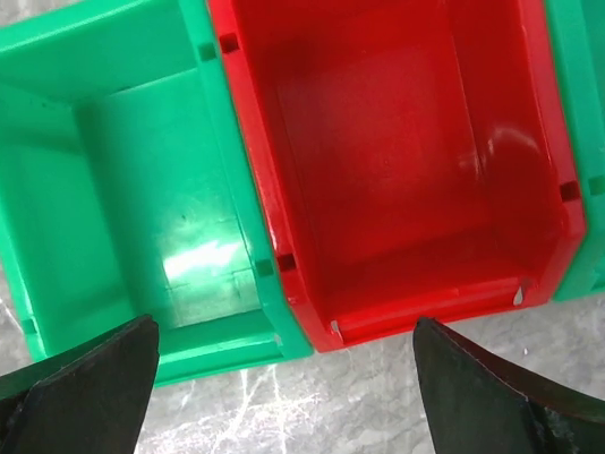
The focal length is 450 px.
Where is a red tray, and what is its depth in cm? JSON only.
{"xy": [403, 127], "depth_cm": 24.5}
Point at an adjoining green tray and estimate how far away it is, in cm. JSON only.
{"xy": [92, 108], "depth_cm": 26.1}
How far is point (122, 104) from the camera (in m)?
0.259
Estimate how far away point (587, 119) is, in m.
0.166
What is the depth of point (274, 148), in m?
0.188
